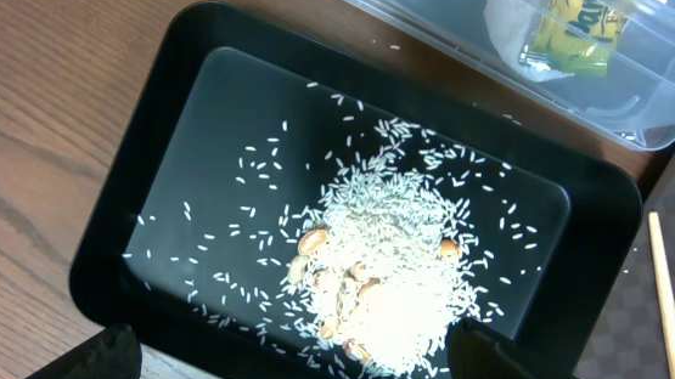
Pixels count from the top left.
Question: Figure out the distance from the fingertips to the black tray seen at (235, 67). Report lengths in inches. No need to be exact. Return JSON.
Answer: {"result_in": 8}

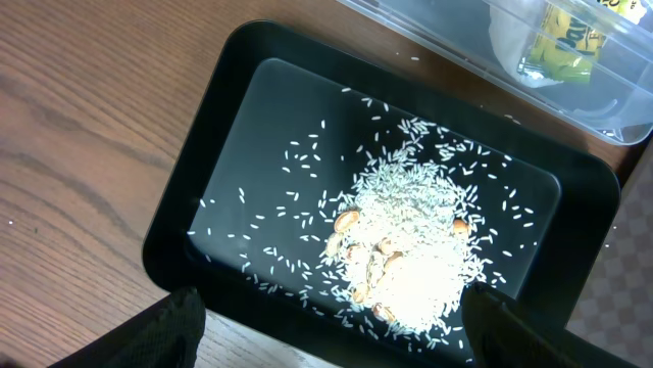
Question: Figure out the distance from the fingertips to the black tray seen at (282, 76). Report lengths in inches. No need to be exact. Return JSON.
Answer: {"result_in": 8}

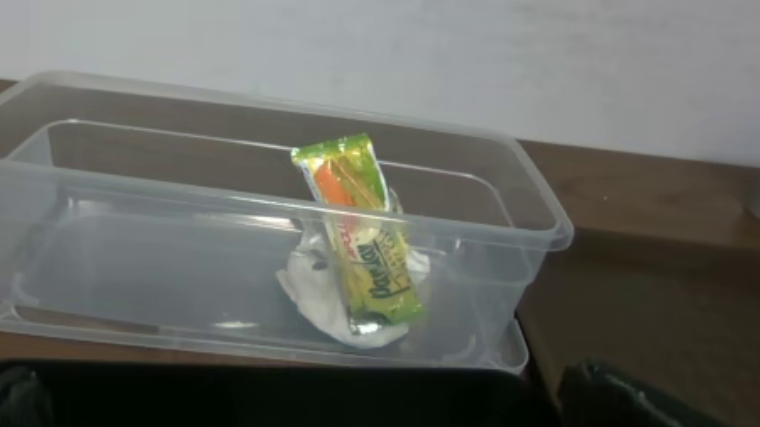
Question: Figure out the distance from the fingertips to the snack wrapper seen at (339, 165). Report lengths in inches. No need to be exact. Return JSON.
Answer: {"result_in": 11}

